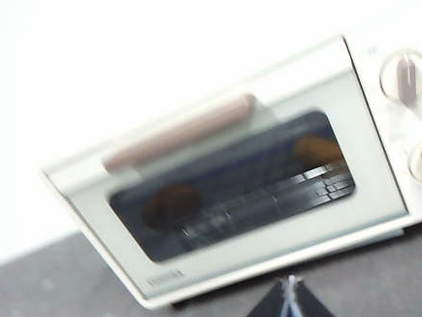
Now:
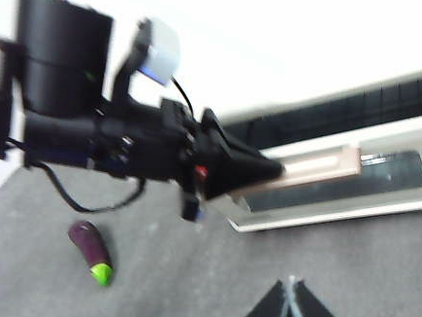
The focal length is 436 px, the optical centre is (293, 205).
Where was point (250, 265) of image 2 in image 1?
out of view
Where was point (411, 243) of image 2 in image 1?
[357, 286]
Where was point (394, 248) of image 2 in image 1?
[336, 296]
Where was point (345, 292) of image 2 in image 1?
out of view
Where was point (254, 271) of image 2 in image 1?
out of view
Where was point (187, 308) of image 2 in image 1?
out of view
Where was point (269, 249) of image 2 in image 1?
out of view
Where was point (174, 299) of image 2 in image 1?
out of view
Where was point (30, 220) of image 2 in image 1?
out of view
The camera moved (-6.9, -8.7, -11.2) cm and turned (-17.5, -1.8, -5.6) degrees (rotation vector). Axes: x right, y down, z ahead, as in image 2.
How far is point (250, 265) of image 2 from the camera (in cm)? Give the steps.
Match in image 1: out of view, so can't triangulate
Estimated depth ~ 57.8 cm
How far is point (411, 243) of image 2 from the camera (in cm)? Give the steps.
Match in image 1: (357, 286)
Lens distortion: small
Corrected for the turn = (357, 286) rotated by (17.5, 1.8, 5.6) degrees = (369, 158)
Shift in y = 158 - 243 = -85 px
Pixels from centre = 158 - 205 = -47 px
Depth = (focal length * move down - pixels from centre * move ahead) / shift = (436 * (-8.7) - (-47) * (-11.2)) / (-85) = (-3793.2 - 526.4) / (-85) = -4319.6 / (-85) = 50.8 cm
